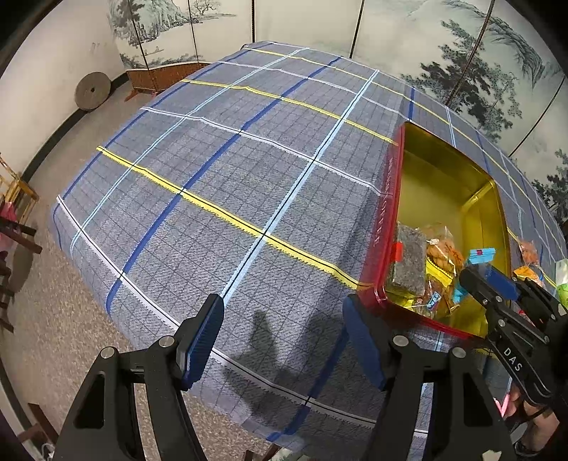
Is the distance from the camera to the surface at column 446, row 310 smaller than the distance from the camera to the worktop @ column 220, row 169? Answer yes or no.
yes
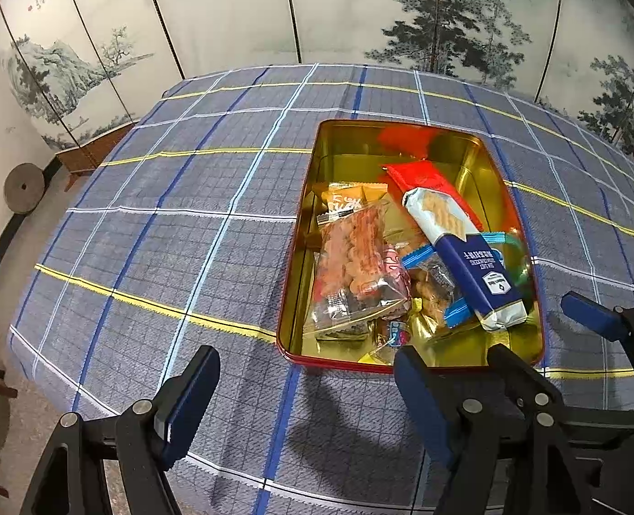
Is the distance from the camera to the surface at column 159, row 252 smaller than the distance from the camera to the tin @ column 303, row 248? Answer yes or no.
no
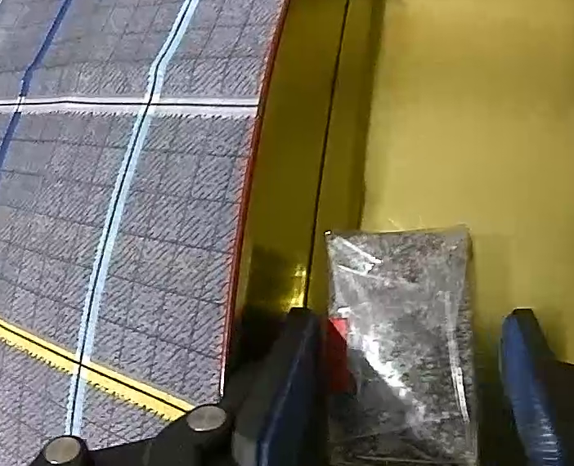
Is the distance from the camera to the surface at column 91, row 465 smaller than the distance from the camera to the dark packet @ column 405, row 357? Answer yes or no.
yes
